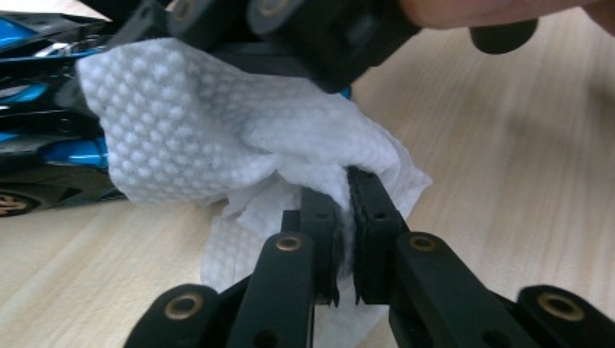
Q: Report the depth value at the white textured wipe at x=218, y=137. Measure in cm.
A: 7 centimetres
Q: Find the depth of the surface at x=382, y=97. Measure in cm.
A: 14 centimetres
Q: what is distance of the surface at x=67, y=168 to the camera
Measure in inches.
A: 3 inches
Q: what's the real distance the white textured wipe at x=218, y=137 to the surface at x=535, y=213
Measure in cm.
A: 13 centimetres
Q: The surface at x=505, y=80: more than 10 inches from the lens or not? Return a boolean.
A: false
